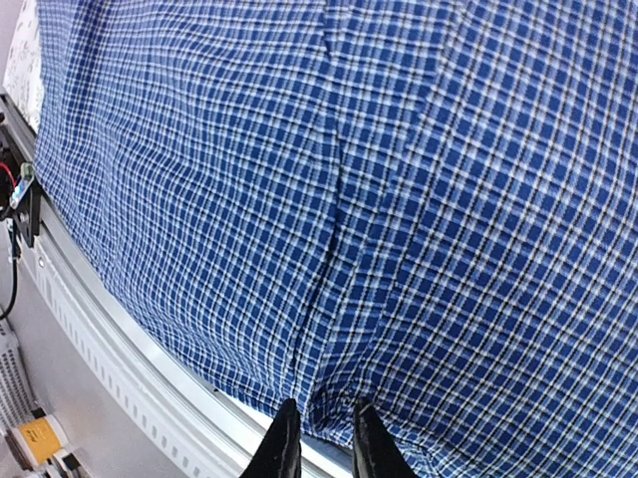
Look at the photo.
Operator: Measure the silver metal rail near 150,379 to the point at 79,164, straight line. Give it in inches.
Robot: 5.7 inches
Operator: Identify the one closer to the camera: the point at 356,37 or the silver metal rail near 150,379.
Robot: the point at 356,37
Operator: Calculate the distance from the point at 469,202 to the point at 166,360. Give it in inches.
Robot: 6.9 inches
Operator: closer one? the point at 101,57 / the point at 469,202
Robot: the point at 469,202
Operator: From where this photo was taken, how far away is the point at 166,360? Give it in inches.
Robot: 6.8 inches
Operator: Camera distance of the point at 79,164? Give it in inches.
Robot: 6.9 inches
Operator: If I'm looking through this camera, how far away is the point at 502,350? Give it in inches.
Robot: 3.6 inches
